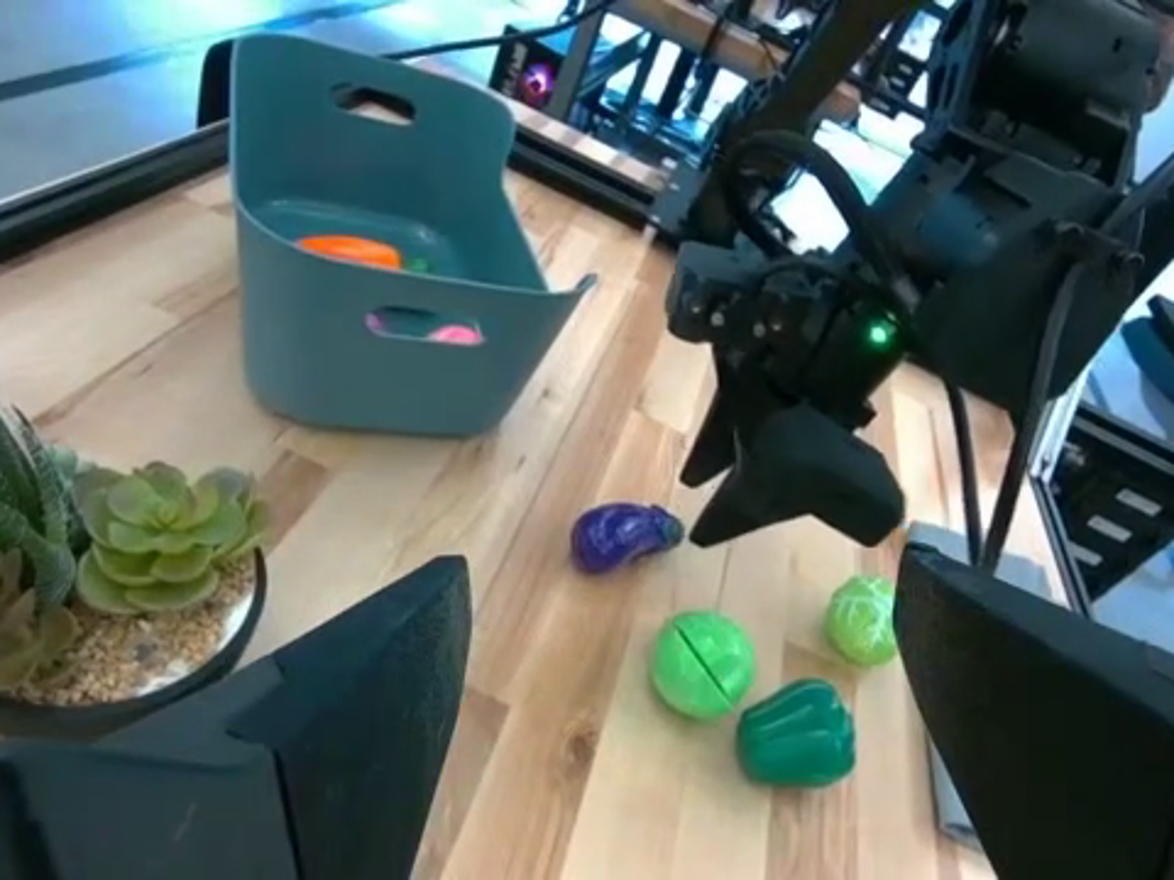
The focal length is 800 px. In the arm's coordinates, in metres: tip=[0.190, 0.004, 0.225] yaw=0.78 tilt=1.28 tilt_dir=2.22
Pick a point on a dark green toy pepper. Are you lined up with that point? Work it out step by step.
Dark green toy pepper: at (796, 732)
Where the gripper would land if it went straight down: below the image
Gap right in the image ≈ 0.170 m
Gap up in the image ≈ 0.133 m
Image right, in the arm's axes = (cos(yaw), sin(yaw)) = (cos(0.78), sin(0.78)) = (0.711, 0.703)
Image up, in the arm's axes = (-sin(yaw), cos(yaw)) = (-0.703, 0.711)
Move = gap right × image right + gap up × image up = 0.170 × (0.711, 0.703) + 0.133 × (-0.703, 0.711) = (0.027, 0.214) m
Goal = tip + move = (0.190, 0.004) + (0.027, 0.214) = (0.217, 0.218) m
Distance to move = √(0.027² + 0.214²) = 0.216 m
Lined up (within 0.02 m)? 0.216 ≥ 0.02, so no
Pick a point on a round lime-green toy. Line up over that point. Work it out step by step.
Round lime-green toy: at (705, 661)
Where the gripper would land if it went straight down: below the image
Gap right in the image ≈ 0.122 m
Gap up in the image ≈ 0.155 m
Image right, in the arm's axes = (cos(yaw), sin(yaw)) = (cos(0.78), sin(0.78)) = (0.711, 0.703)
Image up, in the arm's axes = (-sin(yaw), cos(yaw)) = (-0.703, 0.711)
Move = gap right × image right + gap up × image up = 0.122 × (0.711, 0.703) + 0.155 × (-0.703, 0.711) = (-0.022, 0.196) m
Goal = tip + move = (0.190, 0.004) + (-0.022, 0.196) = (0.168, 0.200) m
Distance to move = √((-0.022)² + 0.196²) = 0.197 m
Lined up before the move (within 0.02 m)? 0.197 ≥ 0.02, so no
